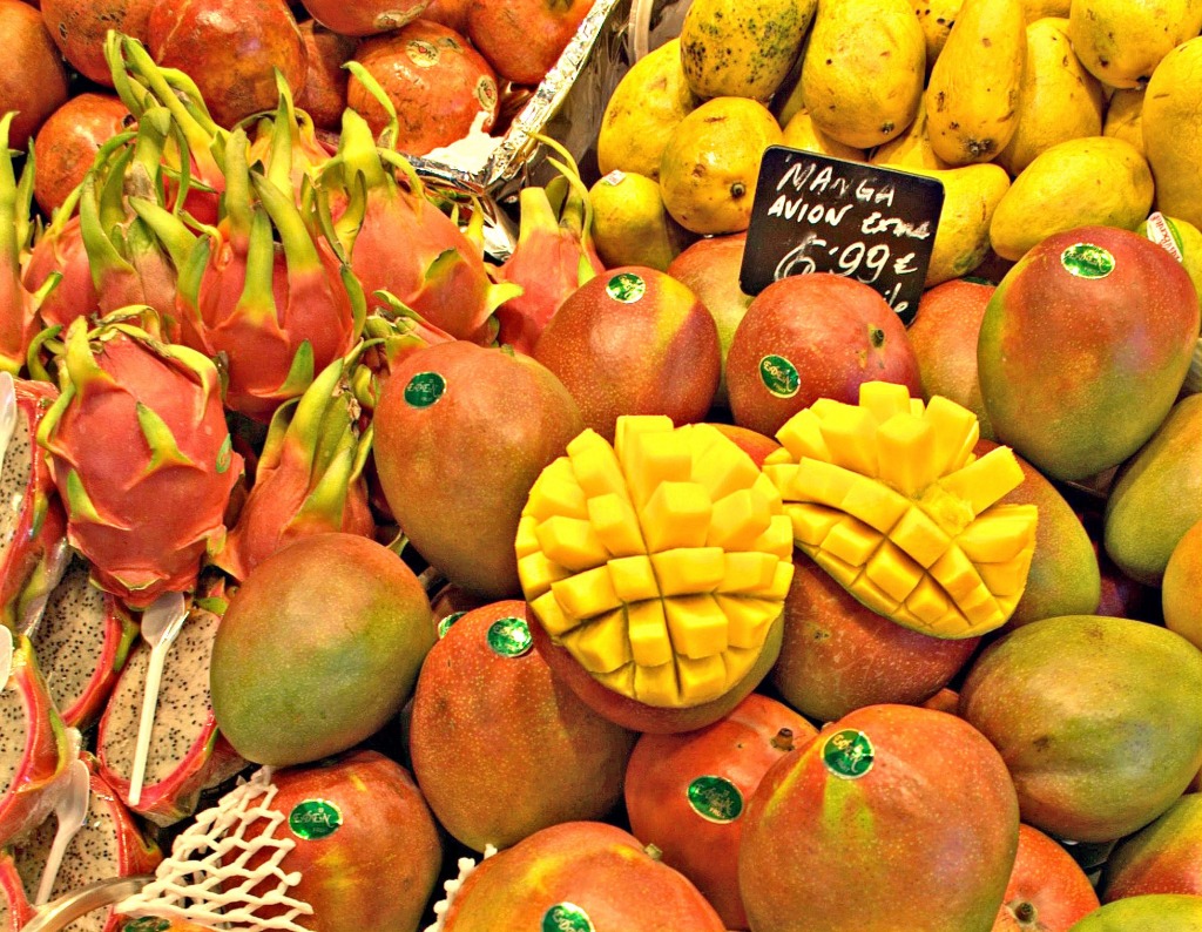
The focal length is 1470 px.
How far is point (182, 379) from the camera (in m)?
0.655
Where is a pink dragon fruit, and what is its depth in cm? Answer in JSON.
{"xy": [139, 457], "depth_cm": 63.6}
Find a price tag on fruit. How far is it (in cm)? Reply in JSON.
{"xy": [843, 225], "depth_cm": 73.1}
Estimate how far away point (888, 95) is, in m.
0.786
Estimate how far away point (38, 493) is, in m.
0.659
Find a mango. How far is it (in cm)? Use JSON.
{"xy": [1072, 194], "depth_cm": 72.9}
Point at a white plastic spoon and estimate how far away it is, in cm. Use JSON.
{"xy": [159, 645], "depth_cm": 67.2}
